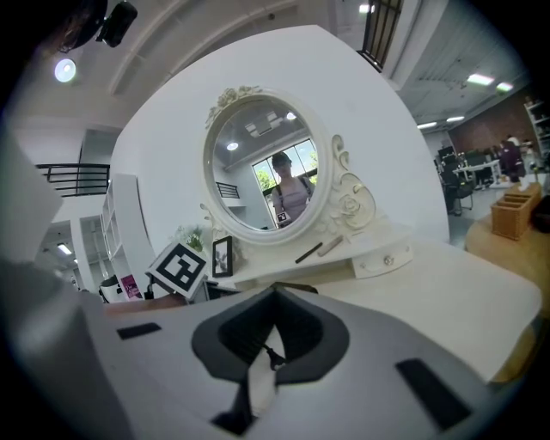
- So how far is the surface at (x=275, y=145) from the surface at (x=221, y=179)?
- It's about 27.2 centimeters.
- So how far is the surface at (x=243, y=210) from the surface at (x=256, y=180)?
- It's about 13.1 centimeters.
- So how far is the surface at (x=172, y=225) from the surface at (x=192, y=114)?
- It's about 64.6 centimeters.
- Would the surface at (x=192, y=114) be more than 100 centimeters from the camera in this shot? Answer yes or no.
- No
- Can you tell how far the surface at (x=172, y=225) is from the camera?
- I'd estimate 65.8 centimeters.
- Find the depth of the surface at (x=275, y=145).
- Roughly 45.4 centimeters.
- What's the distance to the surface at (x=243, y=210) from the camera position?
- Depth: 51.6 centimeters.
